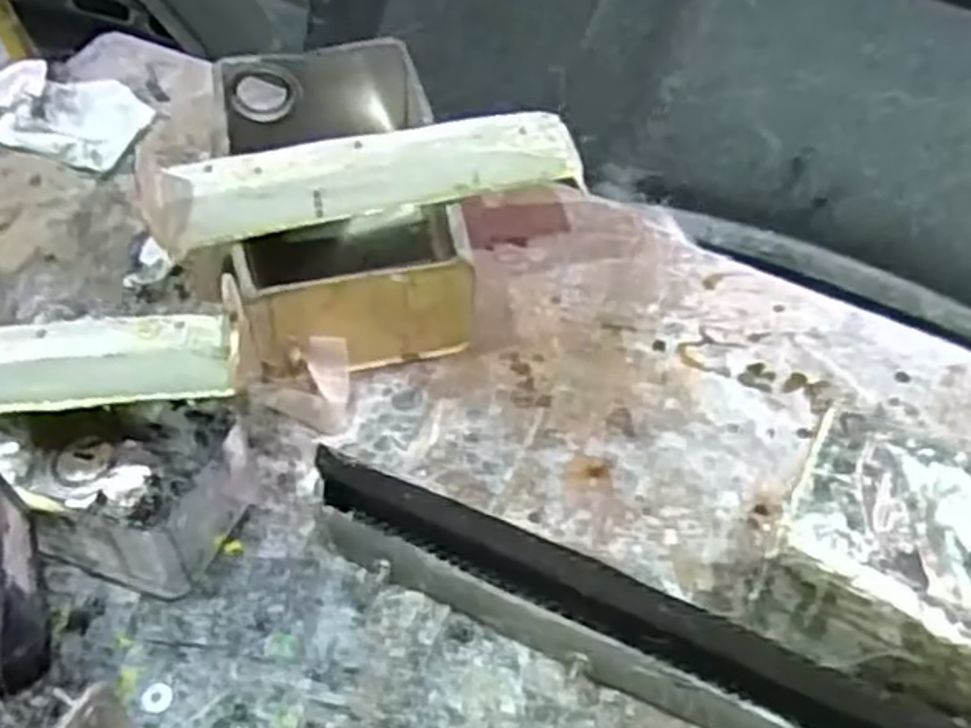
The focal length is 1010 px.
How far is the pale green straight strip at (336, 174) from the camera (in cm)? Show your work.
Edges: (148, 217), (572, 140)
Physical size: about 31.4 cm
Apparent size = sqrt((572 - 148)^2 + (217 - 140)^2) = 431 px
Depth = focal length * physical size / apparent size = 1010 * 31.4 / 431 = 73.6 cm
